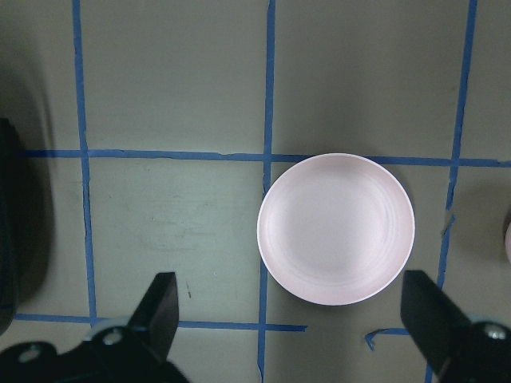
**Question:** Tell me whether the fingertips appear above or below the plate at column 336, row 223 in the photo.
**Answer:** below

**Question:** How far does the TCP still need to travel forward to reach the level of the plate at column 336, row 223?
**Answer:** about 32.7 centimetres

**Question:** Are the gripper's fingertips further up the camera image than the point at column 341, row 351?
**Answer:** yes

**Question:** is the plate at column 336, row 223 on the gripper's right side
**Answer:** yes

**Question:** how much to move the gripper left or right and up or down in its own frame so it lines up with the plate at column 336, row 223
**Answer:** right 7.9 centimetres, then down 7.3 centimetres

